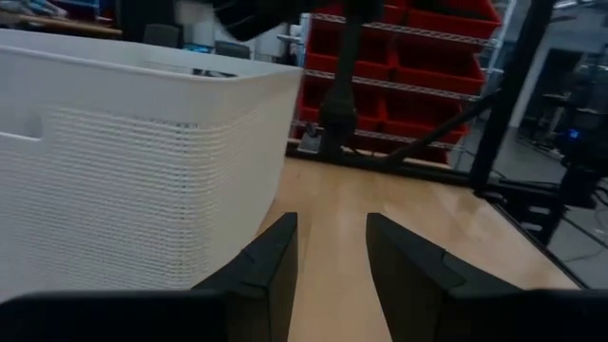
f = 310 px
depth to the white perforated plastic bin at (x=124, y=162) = 195 millimetres
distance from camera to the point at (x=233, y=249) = 319 millimetres
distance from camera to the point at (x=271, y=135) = 355 millimetres
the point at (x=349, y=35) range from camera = 660 millimetres
